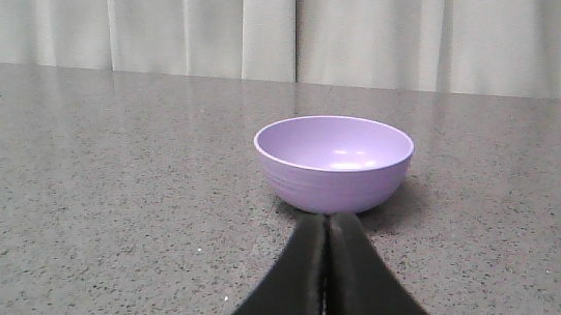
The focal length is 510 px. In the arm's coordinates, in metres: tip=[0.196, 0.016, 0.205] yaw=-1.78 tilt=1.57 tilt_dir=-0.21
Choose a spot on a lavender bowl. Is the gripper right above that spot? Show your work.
Lavender bowl: pixel (316, 180)
Where the gripper would land: below the image
Error right in the image ~ 0.002 m
Error up in the image ~ 0.228 m
Image right, in the arm's axes = (cos(yaw), sin(yaw)) = (cos(-1.78), sin(-1.78)) = (-0.208, -0.978)
Image up, in the arm's axes = (-sin(yaw), cos(yaw)) = (0.978, -0.208)
Move = error right * image right + error up * image up = 0.002 * (-0.208, -0.978) + 0.228 * (0.978, -0.208) = (0.223, -0.049) m
Goal = tip + move = (0.196, 0.016) + (0.223, -0.049) = (0.419, -0.033) m
Length of the move = sqrt(0.223**2 + (-0.049)**2) = 0.228 m
Lined up (within 0.02 m)? 0.228 >= 0.02, so no
